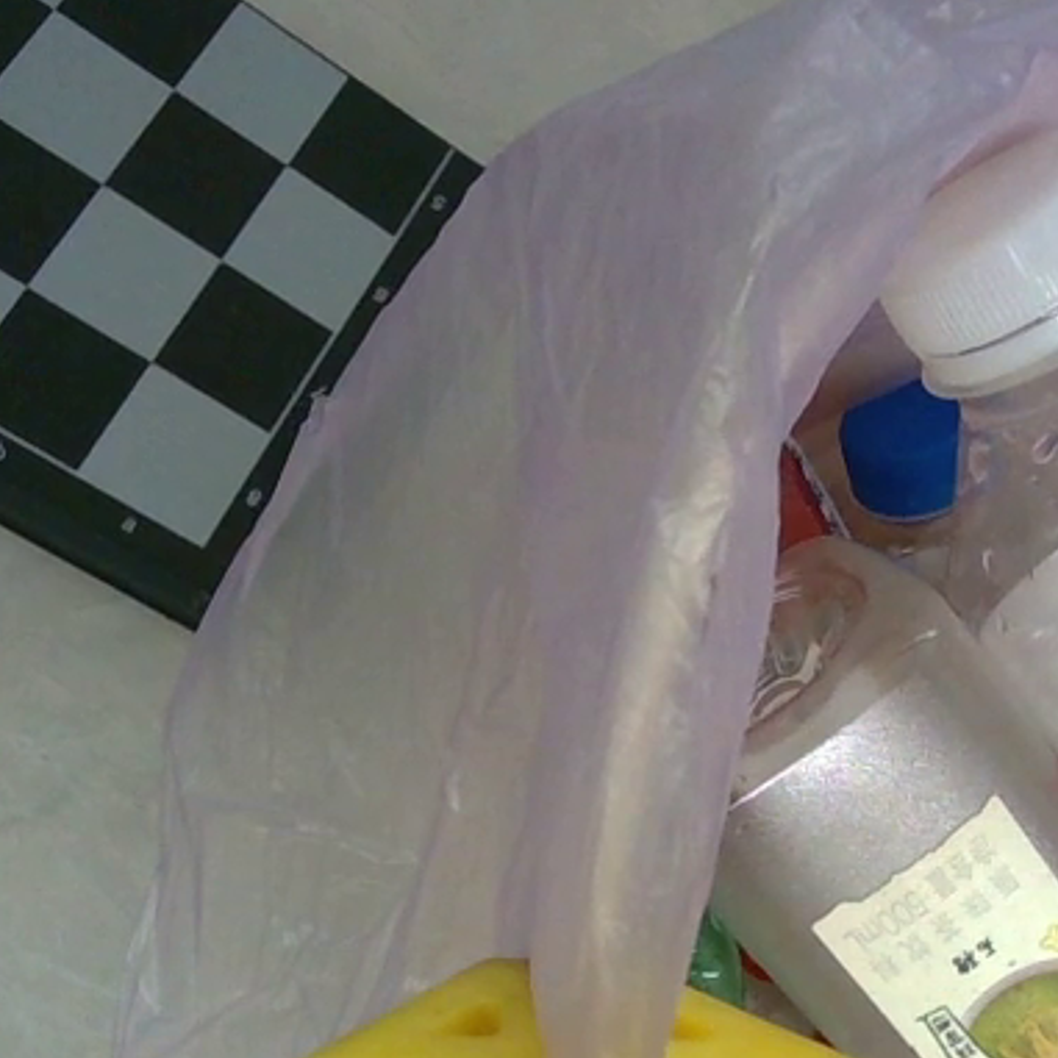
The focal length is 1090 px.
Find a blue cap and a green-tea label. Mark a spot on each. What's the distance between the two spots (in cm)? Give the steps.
Blue cap: pixel (909, 417), depth ≈ 18.7 cm
Green-tea label: pixel (973, 948), depth ≈ 15.7 cm
Gap across the image ≈ 8.2 cm
Depth gap = 18.7 − 15.7 = 3.0 cm
Straight-line distance = √(gap across the image² + depth gap²) = √(8.2² + 3.0²) = 8.7 cm
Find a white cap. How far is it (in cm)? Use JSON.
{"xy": [1028, 240], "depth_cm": 14.3}
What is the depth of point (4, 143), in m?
0.316
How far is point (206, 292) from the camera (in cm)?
33.1
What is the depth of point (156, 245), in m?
0.328
